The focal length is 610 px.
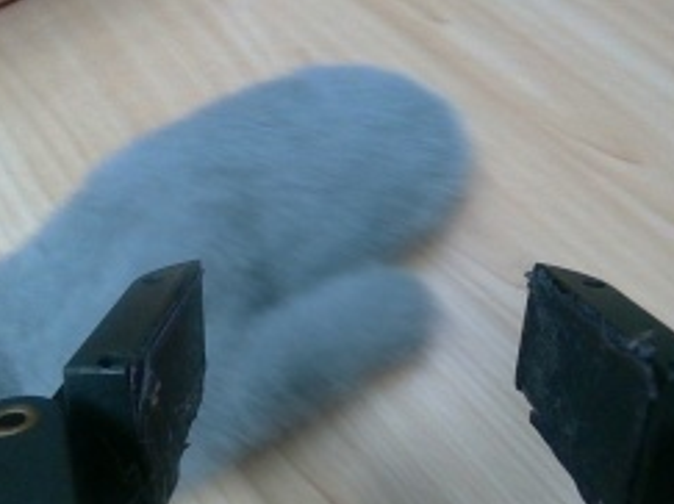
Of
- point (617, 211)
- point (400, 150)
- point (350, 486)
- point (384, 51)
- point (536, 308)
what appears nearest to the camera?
point (536, 308)

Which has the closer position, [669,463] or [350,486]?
[669,463]

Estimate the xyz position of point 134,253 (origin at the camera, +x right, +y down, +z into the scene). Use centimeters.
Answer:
(-5.7, 0.0, 16.7)

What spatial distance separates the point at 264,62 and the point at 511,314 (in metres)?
0.142

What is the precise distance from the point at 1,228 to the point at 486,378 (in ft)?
0.563

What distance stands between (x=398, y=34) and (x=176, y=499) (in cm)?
20.1

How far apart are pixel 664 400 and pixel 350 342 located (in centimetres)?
10.2

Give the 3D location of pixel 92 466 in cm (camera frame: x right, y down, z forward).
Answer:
(-2.9, 2.6, 7.0)

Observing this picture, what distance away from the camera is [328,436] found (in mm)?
171

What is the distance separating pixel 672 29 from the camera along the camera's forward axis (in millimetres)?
263

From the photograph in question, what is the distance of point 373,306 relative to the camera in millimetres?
171

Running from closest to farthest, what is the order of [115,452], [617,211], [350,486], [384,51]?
[115,452]
[350,486]
[617,211]
[384,51]

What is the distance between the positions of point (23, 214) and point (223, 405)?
113mm

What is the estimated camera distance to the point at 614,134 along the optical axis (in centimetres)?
23.3

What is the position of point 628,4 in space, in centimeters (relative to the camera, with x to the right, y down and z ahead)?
(12.5, -10.7, 27.2)

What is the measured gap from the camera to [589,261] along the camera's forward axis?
0.203 m

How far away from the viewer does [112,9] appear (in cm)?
26.7

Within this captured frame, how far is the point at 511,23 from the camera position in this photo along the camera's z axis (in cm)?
26.5

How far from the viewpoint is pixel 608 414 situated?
79 mm

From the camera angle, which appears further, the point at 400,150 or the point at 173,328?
the point at 400,150

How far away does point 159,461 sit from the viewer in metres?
0.075

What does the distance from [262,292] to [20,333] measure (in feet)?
0.218

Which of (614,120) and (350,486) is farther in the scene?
(614,120)
